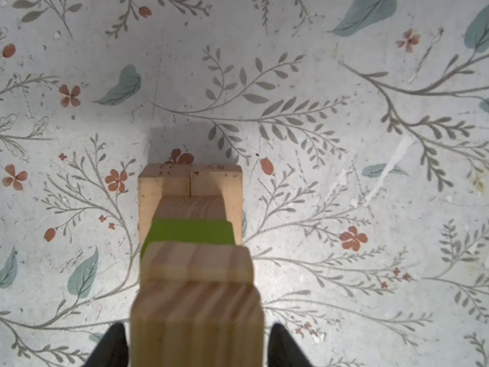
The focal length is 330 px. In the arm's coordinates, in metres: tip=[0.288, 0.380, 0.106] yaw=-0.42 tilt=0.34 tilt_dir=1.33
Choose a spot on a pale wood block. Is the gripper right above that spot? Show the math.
Pale wood block: pixel (216, 180)
Going straight down, the gripper lands at: (194, 342)
Gap right in the picture ≈ 0.006 m
Gap up in the picture ≈ 0.030 m
Picture right, in the arm's axes = (cos(yaw), sin(yaw)) = (cos(-0.42), sin(-0.42)) = (0.913, -0.408)
Picture up, in the arm's axes = (-sin(yaw), cos(yaw)) = (0.408, 0.913)
Move = gap right × picture right + gap up × picture up = 0.006 × (0.913, -0.408) + 0.030 × (0.408, 0.913) = (0.018, 0.025) m
Goal = tip + move = (0.288, 0.380) + (0.018, 0.025) = (0.306, 0.405) m
Distance to move = √(0.018² + 0.025²) = 0.031 m
Lined up (within 0.02 m)? 0.031 ≥ 0.02, so no
